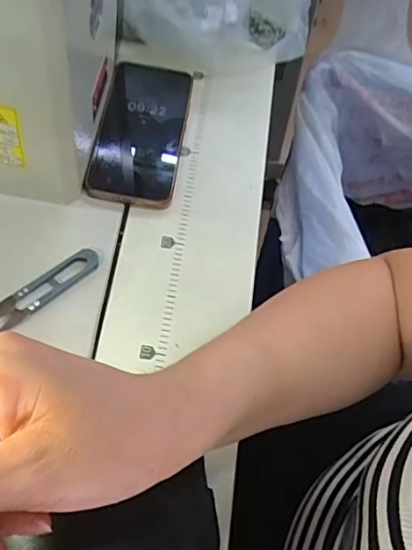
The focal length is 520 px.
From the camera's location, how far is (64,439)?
6.92 inches

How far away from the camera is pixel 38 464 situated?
17.0 centimetres

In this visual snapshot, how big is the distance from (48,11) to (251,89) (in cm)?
28.3

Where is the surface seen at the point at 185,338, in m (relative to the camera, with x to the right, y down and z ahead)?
(-0.016, 0.050, 0.400)

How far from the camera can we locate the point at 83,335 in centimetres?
39.6

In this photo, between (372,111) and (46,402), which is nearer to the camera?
(46,402)

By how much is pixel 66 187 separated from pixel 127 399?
272mm

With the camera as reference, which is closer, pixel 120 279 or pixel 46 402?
pixel 46 402

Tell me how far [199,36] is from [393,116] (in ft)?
1.53

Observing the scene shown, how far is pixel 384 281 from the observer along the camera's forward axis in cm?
33.4

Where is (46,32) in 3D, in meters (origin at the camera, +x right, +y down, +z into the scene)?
(-0.093, -0.139, 0.307)

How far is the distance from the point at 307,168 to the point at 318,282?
38.2 centimetres

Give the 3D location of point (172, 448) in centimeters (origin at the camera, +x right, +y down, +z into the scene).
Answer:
(-1.3, 6.9, 20.2)

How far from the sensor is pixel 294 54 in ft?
1.86

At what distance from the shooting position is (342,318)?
1.005 ft

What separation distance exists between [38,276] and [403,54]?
26.15 inches

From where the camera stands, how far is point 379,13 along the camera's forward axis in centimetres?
88.8

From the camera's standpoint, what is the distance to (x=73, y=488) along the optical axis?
0.17 m

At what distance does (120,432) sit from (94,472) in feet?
0.05

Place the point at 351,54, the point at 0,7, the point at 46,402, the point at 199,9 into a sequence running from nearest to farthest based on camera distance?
the point at 46,402
the point at 0,7
the point at 199,9
the point at 351,54

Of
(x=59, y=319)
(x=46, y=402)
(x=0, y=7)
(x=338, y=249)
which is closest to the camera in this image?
(x=46, y=402)

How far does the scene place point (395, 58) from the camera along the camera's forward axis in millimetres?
813

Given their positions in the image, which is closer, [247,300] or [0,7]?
[0,7]
